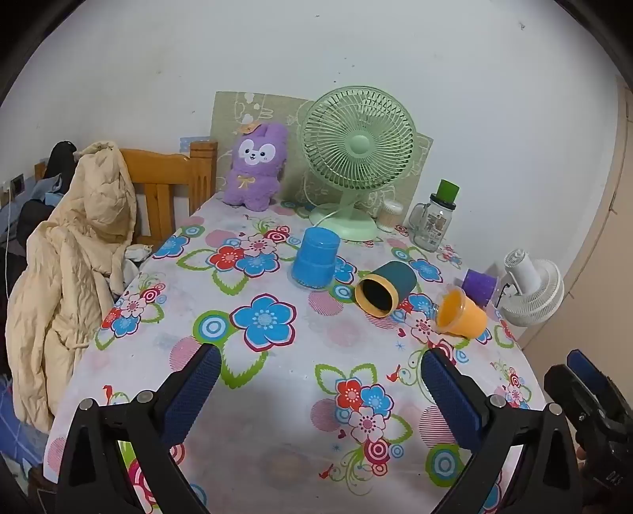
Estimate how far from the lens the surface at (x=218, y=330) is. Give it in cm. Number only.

27.5

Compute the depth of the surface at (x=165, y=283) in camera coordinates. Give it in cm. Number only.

31.0

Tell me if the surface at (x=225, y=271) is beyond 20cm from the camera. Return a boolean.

true

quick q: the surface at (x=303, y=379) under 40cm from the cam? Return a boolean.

true

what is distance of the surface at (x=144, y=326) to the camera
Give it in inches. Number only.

9.6

